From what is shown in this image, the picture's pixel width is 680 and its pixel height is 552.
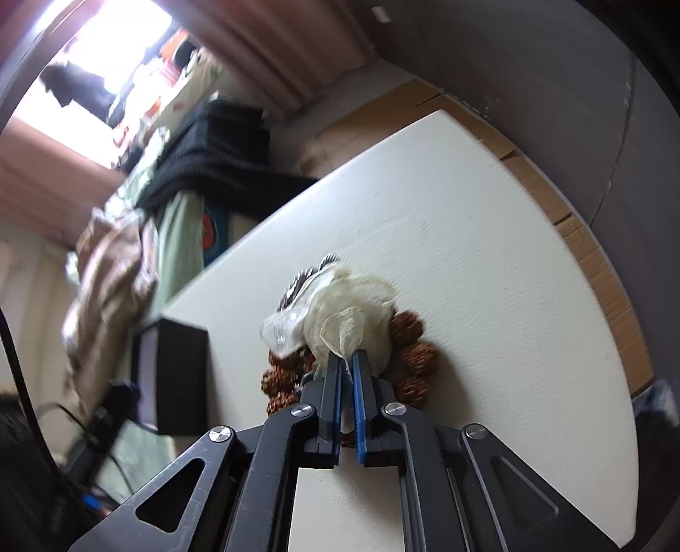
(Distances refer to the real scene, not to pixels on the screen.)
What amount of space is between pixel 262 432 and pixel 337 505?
0.12 m

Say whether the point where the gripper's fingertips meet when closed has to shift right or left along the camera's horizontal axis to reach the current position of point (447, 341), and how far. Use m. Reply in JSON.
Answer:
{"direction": "right", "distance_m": 0.054}

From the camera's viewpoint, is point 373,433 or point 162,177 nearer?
point 373,433

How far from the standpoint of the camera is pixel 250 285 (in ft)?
0.76

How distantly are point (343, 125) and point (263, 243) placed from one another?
101.6 centimetres

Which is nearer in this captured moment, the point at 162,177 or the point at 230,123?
the point at 162,177

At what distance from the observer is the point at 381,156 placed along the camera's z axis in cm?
19.4

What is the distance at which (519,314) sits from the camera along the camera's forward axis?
113 mm

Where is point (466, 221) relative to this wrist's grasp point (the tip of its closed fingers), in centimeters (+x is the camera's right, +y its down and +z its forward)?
(7.3, -7.9, 1.3)

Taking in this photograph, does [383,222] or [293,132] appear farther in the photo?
[293,132]

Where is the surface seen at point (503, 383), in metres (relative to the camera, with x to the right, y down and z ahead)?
(0.080, 0.046, 0.108)

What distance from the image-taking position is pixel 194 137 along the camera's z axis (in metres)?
0.66

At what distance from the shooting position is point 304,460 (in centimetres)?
6.5

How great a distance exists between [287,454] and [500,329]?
0.12 metres

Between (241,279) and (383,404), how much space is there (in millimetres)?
205

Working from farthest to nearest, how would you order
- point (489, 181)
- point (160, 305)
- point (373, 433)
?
point (160, 305) → point (489, 181) → point (373, 433)

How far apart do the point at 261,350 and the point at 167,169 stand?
2.177 ft

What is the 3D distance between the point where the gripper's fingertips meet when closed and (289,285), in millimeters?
98

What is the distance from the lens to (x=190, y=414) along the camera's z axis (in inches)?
7.84

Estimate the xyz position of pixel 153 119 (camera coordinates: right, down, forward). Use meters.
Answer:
(-1.159, -1.056, 1.006)

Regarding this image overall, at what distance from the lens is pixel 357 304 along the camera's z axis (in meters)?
0.12

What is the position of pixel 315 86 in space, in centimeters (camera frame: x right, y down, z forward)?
(-15.4, -113.0, 110.9)

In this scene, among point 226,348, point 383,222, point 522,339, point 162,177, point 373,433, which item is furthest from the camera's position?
point 162,177

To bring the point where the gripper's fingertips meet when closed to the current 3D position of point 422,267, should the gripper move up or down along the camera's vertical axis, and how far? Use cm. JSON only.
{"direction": "up", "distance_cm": 5.1}

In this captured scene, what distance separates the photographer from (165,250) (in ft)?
1.43

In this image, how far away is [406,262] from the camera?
15.8 centimetres

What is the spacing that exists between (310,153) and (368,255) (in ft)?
3.44
